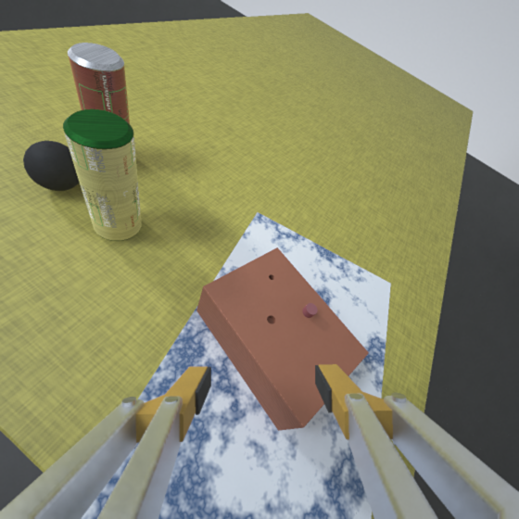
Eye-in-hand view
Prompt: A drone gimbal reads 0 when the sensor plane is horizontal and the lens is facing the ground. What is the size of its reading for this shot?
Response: 38 degrees

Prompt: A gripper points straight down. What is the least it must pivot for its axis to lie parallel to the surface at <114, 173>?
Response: 0 degrees

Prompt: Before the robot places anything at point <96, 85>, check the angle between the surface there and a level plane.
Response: 90 degrees

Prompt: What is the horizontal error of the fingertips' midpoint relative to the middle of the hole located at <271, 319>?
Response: 8.0 cm

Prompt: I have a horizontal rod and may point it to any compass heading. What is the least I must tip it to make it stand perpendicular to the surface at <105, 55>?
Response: 90 degrees

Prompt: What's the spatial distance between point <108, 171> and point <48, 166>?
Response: 11.6 cm

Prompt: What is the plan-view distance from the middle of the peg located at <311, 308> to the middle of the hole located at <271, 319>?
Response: 4.2 cm

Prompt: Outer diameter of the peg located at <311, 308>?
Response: 1.2 cm

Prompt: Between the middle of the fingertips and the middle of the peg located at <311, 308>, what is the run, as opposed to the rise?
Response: 11.4 cm

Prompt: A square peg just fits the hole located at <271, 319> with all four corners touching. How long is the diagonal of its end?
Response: 0.9 cm

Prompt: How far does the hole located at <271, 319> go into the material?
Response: 0.6 cm

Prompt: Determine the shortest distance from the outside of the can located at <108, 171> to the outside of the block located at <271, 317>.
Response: 12.1 cm

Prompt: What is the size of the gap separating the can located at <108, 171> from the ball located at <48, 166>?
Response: 4.0 cm

